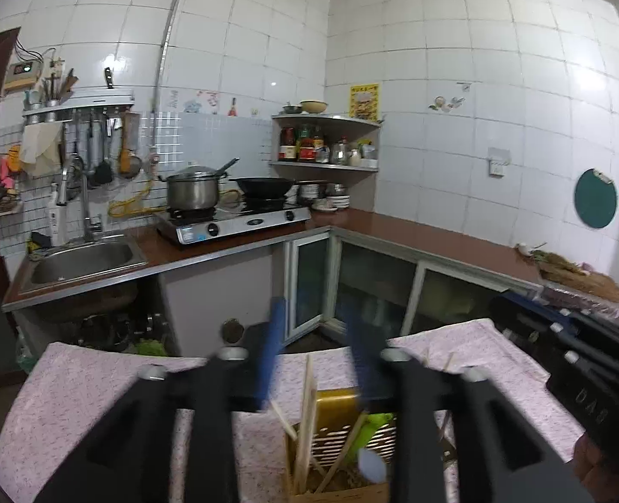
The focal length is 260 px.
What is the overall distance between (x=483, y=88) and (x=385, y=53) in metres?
0.756

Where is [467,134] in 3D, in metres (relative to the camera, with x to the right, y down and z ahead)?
(0.954, -0.697, 1.271)

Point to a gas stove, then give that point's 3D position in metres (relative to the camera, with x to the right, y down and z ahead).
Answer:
[236, 222], at (-0.300, -0.118, 1.058)

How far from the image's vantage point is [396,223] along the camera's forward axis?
1.595 metres

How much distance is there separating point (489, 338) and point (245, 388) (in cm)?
64.7

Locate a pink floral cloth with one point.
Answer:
[82,391]

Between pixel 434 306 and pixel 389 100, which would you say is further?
pixel 389 100

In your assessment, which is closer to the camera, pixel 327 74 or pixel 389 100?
pixel 389 100

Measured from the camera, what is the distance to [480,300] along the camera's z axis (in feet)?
3.222

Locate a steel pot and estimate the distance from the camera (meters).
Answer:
(192, 191), 0.984 meters

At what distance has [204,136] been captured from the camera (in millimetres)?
1306

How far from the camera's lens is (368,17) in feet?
4.653

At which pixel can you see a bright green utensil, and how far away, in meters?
(367,432), 0.191 meters

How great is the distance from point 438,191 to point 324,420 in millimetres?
1613

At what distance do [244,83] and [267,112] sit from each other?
0.268m

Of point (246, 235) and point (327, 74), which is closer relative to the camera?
point (246, 235)

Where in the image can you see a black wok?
[264,186]

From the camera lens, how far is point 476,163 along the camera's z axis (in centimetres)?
128.9

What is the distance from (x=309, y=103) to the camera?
1474 mm

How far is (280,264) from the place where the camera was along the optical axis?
125.2 cm

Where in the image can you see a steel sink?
[84, 263]

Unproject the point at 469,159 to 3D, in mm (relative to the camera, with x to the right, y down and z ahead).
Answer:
(961, -547, 1312)

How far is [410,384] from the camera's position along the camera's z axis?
0.208ft
